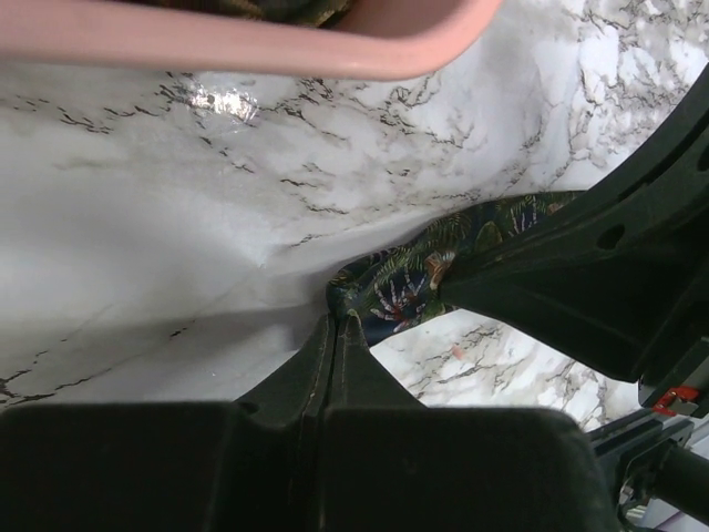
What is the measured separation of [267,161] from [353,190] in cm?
3.6

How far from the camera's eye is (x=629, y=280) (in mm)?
142

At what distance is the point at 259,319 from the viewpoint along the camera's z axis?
153 millimetres

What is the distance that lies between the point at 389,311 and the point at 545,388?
18.0 centimetres

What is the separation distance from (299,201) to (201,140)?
0.124 feet

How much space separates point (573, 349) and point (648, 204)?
69mm

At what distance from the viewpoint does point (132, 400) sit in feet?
0.439

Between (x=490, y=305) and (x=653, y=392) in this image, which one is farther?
(x=490, y=305)

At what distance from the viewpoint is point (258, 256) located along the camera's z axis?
0.481 feet

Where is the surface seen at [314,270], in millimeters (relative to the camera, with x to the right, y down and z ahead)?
(-16, 0, 161)

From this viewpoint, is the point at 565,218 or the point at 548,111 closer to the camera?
the point at 565,218

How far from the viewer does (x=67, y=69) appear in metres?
0.104

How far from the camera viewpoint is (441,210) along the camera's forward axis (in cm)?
19.2

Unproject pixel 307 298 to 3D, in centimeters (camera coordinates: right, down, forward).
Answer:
(-1.9, 1.0, 16.3)

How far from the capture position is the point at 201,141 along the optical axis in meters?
0.127

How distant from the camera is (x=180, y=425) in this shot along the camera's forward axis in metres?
0.032

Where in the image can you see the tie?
[399,283]

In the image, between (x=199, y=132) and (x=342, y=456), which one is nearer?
(x=342, y=456)
